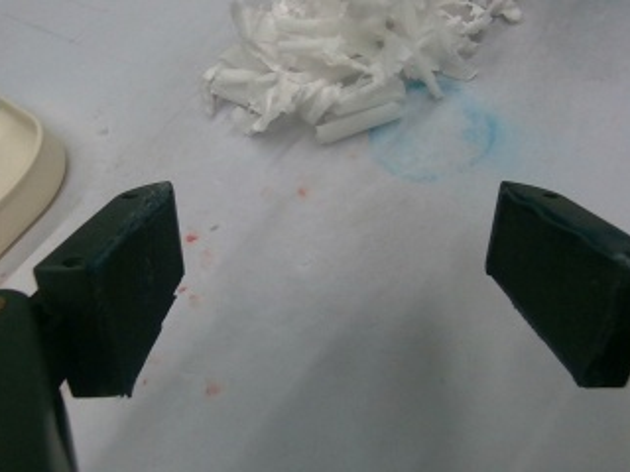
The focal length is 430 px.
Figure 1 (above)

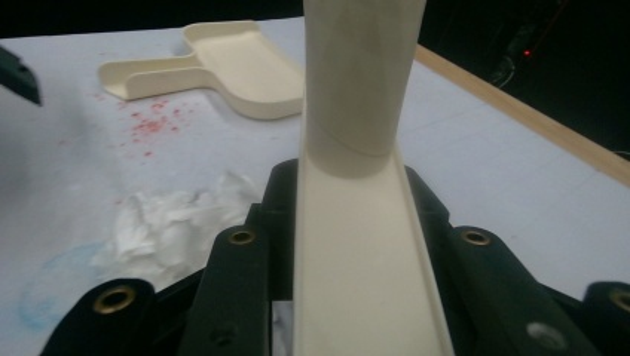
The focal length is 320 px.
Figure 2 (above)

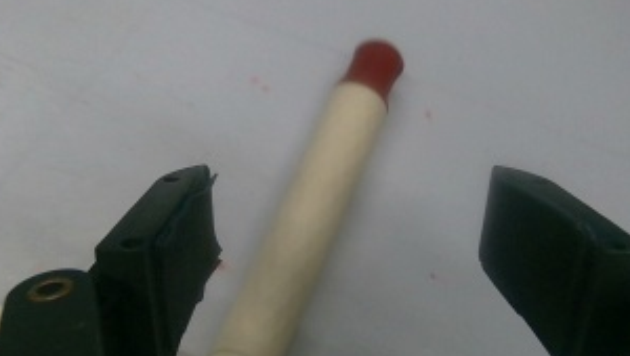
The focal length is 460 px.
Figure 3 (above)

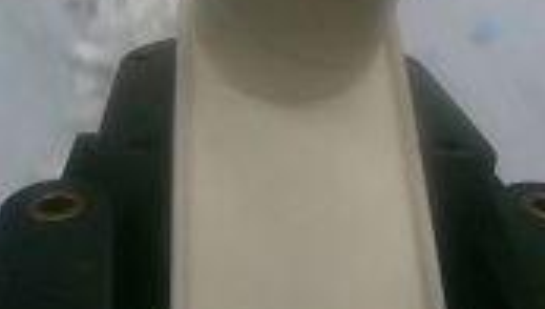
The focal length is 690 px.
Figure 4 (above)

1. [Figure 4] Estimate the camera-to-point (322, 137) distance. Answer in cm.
8.4cm.
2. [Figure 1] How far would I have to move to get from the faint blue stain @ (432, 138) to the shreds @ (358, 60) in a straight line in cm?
4.6cm.
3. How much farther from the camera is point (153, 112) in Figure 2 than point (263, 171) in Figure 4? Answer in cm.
17.9cm.
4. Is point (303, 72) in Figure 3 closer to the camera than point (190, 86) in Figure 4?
No.
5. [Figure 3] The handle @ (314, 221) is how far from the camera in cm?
16.1cm.
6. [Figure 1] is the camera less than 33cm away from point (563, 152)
Yes.
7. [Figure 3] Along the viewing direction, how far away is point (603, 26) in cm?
24.7cm.
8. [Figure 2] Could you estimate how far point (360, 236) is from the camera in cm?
7.6cm.
